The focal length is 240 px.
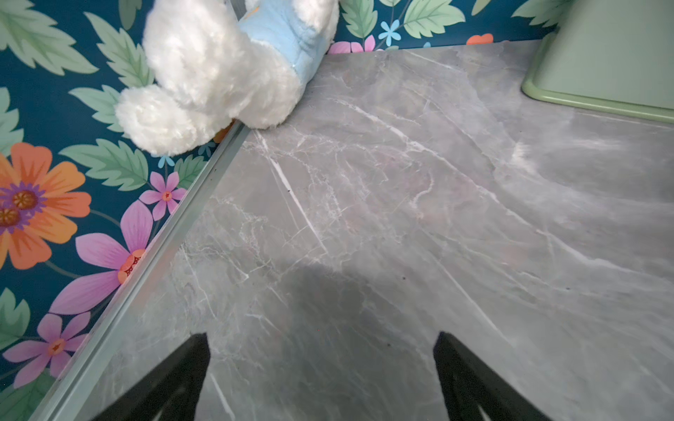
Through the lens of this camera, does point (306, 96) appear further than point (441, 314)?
Yes

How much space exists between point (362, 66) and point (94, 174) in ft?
1.164

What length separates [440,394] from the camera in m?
0.135

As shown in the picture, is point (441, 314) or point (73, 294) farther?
point (73, 294)

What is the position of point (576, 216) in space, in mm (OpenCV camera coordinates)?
(182, 3, 171)

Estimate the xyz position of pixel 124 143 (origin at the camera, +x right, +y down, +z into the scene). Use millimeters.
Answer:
(-229, -73, 266)

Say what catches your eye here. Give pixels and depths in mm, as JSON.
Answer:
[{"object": "white teddy bear", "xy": [218, 72], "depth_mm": 214}]

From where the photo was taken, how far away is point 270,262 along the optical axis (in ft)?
0.668

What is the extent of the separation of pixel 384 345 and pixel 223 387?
112mm

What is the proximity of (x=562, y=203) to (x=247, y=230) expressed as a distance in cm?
26.2

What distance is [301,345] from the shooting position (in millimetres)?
164

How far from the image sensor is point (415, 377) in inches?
5.56

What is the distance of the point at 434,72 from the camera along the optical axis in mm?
303

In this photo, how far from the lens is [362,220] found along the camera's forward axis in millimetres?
207

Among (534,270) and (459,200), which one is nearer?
(534,270)

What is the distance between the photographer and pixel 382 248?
18.9 centimetres

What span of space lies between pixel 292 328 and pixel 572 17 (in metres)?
0.325

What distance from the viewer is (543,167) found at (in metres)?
0.197
